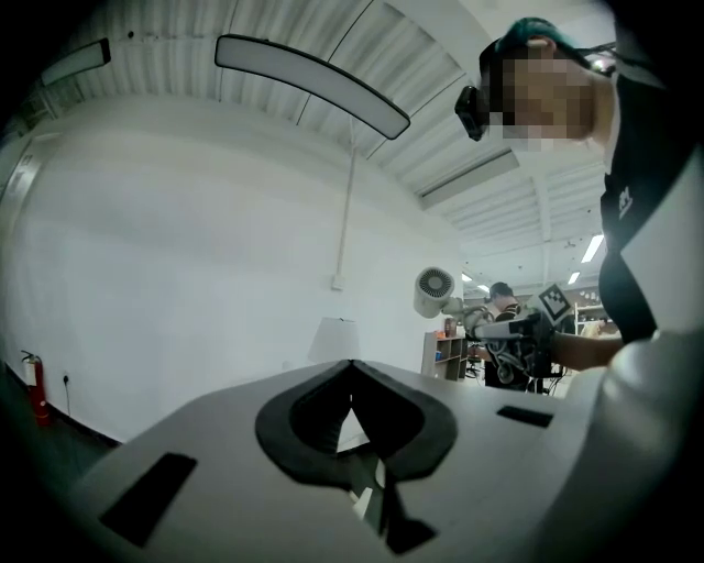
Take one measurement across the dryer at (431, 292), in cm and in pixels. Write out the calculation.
Real size ≈ 7.1 cm
Edge pixels: (414, 284), (448, 300)
Apparent size = √((448 - 414)² + (300 - 284)²) = 38 px
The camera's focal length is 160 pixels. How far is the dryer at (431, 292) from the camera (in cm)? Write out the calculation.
Depth = focal length · real size / apparent size = 160 · 7.1 / 38 = 29.9 cm
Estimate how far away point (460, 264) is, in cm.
222.3
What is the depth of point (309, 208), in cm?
108.5
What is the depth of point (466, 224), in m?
2.272
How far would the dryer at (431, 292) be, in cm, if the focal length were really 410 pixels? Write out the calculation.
Depth = focal length · real size / apparent size = 410 · 7.1 / 38 = 76.6 cm
